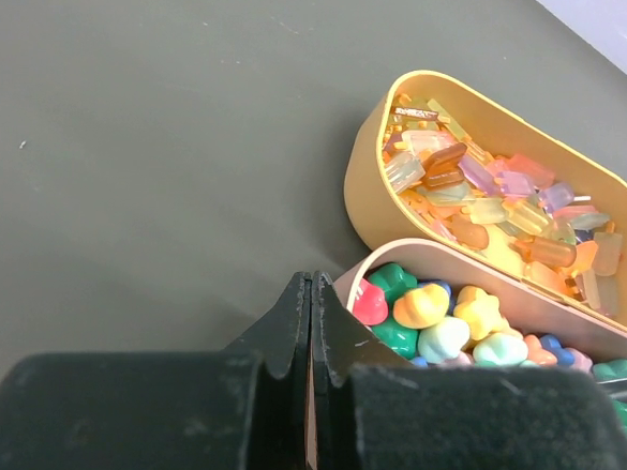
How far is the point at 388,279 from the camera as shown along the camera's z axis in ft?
0.599

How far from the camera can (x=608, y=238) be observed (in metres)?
0.261

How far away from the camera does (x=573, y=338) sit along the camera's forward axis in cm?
21.0

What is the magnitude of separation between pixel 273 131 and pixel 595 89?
13.18 inches

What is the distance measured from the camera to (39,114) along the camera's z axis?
0.173m

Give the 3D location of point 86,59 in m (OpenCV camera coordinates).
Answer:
(-0.106, -0.082, 0.191)

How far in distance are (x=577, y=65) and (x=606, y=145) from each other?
89 millimetres

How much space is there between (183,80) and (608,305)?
27.1cm

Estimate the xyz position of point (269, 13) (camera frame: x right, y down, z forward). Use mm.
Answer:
(-27, -135, 251)

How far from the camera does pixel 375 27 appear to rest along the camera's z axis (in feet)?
0.942

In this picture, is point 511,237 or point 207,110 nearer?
point 207,110

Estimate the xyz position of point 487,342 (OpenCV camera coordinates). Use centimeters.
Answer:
(7.5, 4.6, 18.2)

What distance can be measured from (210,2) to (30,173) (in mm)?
141

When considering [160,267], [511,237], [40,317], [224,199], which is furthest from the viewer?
[511,237]

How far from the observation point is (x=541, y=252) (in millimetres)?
245

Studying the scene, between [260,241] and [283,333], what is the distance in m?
0.104

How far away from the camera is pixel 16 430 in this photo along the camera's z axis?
0.031 meters

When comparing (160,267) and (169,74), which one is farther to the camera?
(169,74)

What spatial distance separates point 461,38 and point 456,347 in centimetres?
26.0

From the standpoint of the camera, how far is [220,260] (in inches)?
7.11

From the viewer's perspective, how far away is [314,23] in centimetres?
26.4

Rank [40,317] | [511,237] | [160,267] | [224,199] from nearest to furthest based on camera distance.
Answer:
[40,317]
[160,267]
[224,199]
[511,237]
